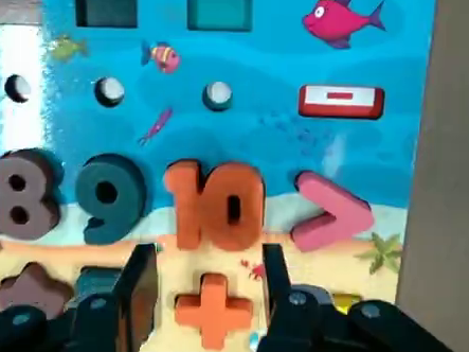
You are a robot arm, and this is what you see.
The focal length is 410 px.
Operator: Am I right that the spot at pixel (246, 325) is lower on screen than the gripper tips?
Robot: yes
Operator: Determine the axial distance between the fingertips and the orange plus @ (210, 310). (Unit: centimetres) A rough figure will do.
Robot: 2
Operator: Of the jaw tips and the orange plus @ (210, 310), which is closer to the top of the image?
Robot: the jaw tips
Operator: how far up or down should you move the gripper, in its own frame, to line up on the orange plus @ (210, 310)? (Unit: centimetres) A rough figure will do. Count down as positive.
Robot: 3
